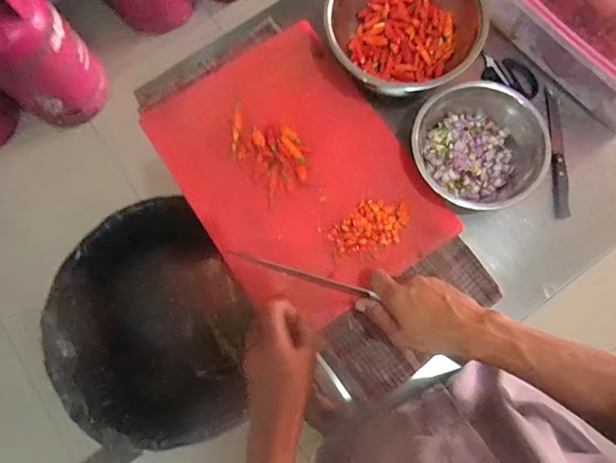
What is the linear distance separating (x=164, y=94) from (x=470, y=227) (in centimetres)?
47.9

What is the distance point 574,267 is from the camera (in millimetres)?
573

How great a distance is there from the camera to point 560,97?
0.628 meters

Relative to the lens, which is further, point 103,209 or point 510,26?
point 103,209

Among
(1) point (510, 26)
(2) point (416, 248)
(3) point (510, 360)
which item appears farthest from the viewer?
(1) point (510, 26)

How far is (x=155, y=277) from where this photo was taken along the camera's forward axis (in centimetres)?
88.9

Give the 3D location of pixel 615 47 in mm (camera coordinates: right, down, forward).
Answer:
(386, -231, 532)

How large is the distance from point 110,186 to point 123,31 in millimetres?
651

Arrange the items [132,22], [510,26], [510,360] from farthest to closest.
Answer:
[132,22]
[510,26]
[510,360]

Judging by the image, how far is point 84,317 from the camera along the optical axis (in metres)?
0.844

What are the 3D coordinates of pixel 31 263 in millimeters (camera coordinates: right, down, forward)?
(-1074, 125, 1645)

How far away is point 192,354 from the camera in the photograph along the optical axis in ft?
2.916

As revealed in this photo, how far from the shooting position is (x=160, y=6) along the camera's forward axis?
1566 millimetres

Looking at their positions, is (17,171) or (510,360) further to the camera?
(17,171)

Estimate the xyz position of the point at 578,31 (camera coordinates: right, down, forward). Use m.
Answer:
(0.350, -0.258, 0.548)

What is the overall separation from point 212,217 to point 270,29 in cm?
31.7

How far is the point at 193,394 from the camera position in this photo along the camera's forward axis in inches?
34.03

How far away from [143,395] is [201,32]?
135.6 cm

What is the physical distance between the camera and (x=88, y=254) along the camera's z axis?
2.801 feet

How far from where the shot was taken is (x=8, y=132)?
1569mm

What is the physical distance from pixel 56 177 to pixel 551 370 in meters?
1.902

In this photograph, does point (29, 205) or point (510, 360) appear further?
point (29, 205)

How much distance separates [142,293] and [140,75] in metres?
0.991
